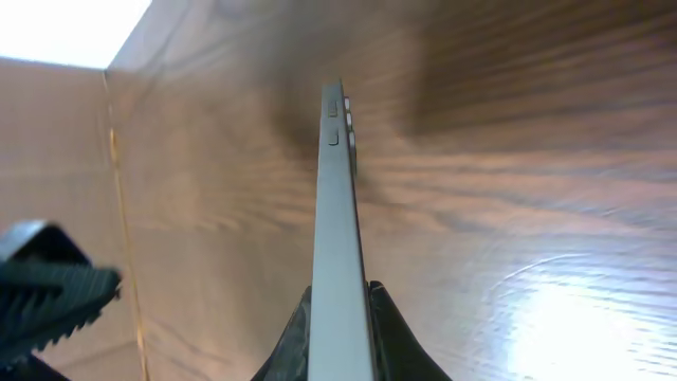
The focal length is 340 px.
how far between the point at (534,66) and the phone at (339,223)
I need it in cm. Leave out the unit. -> 14.7
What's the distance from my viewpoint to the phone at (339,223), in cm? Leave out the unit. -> 8.8
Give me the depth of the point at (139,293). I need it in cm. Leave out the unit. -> 74.1
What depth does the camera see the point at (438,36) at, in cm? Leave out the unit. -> 20.4
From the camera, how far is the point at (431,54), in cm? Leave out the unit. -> 20.8
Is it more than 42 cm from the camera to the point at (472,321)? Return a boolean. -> false
